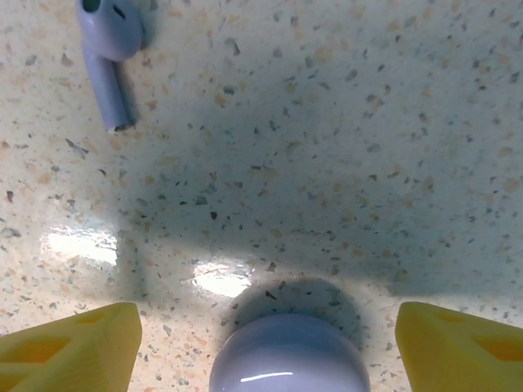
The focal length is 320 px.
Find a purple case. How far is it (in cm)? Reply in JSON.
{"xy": [286, 363], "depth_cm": 9.0}
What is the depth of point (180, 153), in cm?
8.9
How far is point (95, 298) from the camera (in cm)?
10.3
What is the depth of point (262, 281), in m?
0.101
